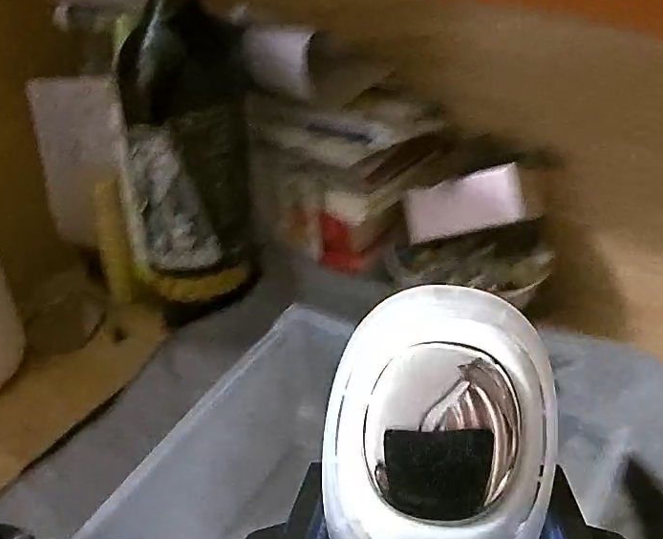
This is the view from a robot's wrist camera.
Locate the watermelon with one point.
not in view
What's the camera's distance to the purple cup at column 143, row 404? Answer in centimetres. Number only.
not in view
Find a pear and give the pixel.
not in frame
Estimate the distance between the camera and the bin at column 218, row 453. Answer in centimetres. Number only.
24.2
